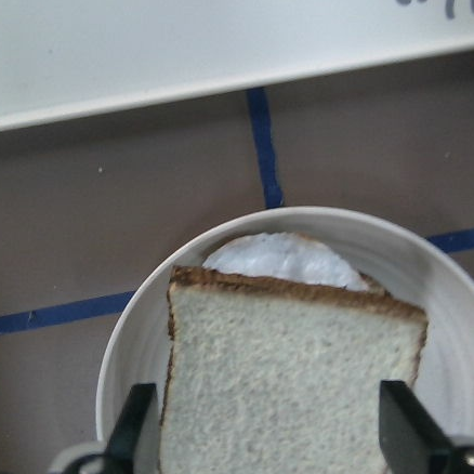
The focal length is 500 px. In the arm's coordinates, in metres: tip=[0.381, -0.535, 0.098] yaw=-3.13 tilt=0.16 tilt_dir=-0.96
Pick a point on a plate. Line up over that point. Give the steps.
Plate: pixel (471, 387)
Spot straight below the gripper: (269, 361)
Offset right in the image ≈ 0.095 m
Offset up in the image ≈ -0.021 m
Image right, in the arm's axes = (cos(yaw), sin(yaw)) = (cos(-3.13), sin(-3.13)) = (-1.000, -0.012)
Image up, in the arm's axes = (-sin(yaw), cos(yaw)) = (0.012, -1.000)
Move = offset right × image right + offset up × image up = 0.095 × (-1.000, -0.012) + (-0.021) × (0.012, -1.000) = (-0.095, 0.020) m
Goal = tip + move = (0.381, -0.535) + (-0.095, 0.020) = (0.286, -0.515) m
Distance to move = √((-0.095)² + 0.020²) = 0.097 m
Already lined up (within 0.02 m)? 0.097 ≥ 0.02, so no
